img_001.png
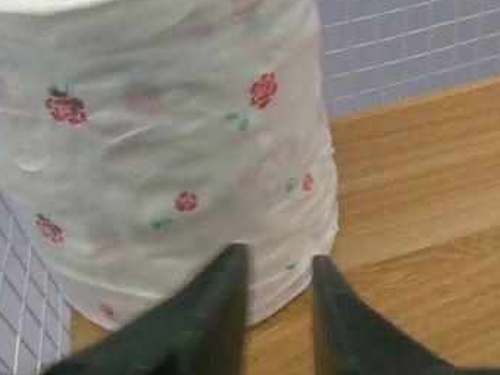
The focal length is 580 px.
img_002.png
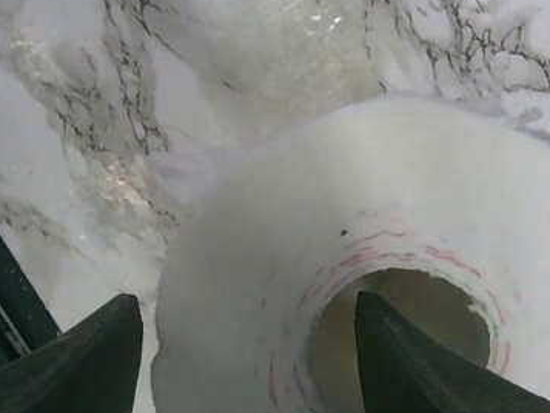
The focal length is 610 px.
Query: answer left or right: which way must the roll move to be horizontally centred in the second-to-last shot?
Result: right
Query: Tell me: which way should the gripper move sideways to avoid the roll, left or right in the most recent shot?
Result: left
